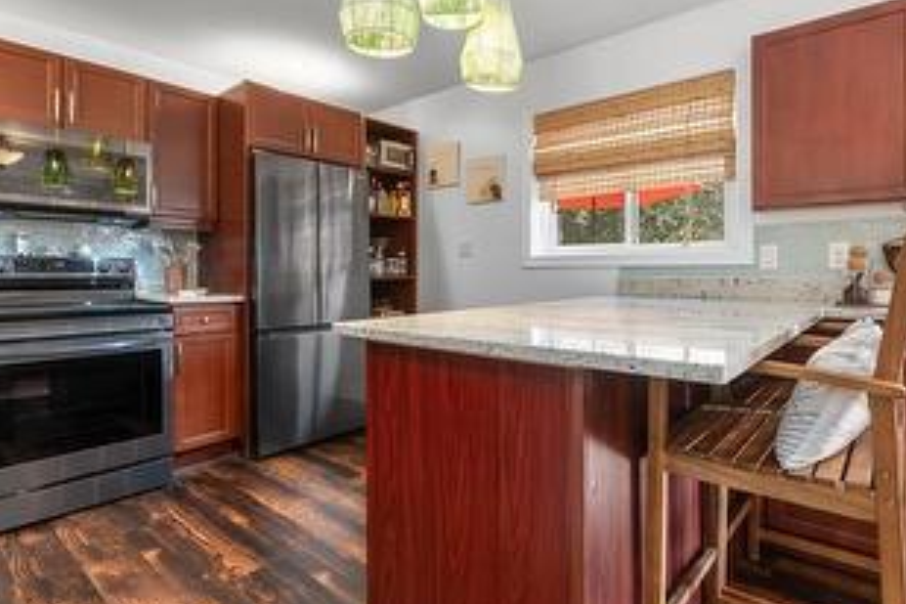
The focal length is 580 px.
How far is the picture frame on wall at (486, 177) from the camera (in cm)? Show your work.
Edge pixels: (484, 155), (484, 204)
Actual size: about 32.7 cm
Apparent size = 204 - 155 = 49 px
Distance = focal length * actual size / apparent size = 580 * 32.7 / 49 = 387.1 cm
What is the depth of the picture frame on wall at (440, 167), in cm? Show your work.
Edge pixels: (442, 139), (442, 188)
Actual size: about 35.2 cm
Apparent size = 188 - 139 = 49 px
Distance = focal length * actual size / apparent size = 580 * 35.2 / 49 = 416.7 cm
